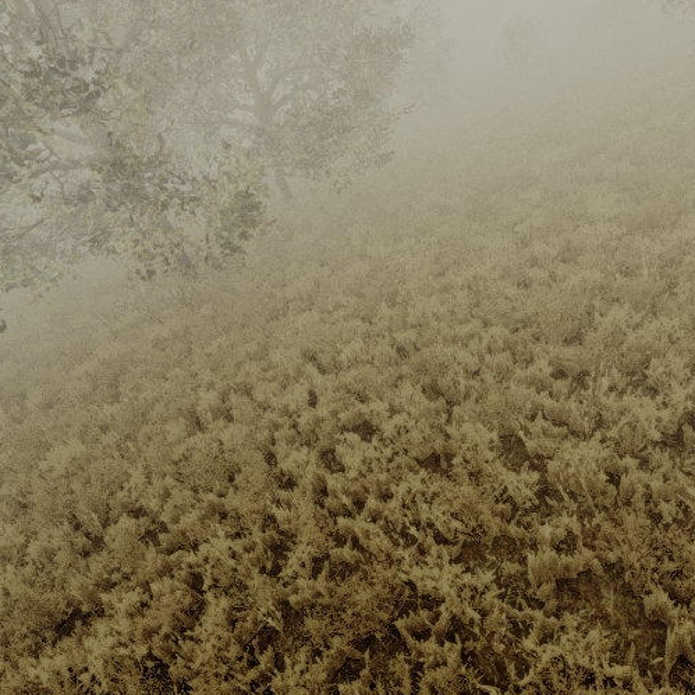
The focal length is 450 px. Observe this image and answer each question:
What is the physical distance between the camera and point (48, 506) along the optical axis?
6.29 meters

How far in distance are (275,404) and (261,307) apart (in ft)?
11.4

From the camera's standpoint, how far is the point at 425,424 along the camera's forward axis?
5.53m

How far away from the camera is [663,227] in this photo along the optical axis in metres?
7.92

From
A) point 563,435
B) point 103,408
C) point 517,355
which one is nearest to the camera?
point 563,435

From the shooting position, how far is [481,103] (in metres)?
22.8

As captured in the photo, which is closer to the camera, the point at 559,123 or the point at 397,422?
the point at 397,422

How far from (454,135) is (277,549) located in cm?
1881

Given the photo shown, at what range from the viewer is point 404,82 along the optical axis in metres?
26.2

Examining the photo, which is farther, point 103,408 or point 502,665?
point 103,408

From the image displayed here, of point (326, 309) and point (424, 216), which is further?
point (424, 216)

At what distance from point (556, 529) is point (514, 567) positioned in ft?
1.66

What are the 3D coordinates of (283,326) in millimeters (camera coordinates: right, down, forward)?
(-1398, -452, 9537)

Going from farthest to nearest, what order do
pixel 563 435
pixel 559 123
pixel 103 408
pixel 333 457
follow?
pixel 559 123
pixel 103 408
pixel 333 457
pixel 563 435

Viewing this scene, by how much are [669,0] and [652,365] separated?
632 inches

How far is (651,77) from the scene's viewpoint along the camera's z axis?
15614mm

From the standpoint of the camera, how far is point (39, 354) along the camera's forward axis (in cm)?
1166

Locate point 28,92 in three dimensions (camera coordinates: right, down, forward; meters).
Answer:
(-5.09, -4.06, 6.90)

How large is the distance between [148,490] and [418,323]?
16.8 feet

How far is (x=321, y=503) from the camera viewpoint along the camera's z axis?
17.7 feet

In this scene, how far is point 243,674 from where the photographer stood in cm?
379

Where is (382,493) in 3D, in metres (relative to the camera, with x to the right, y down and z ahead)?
(0.39, 1.69, 5.19)

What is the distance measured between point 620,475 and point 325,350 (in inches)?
184
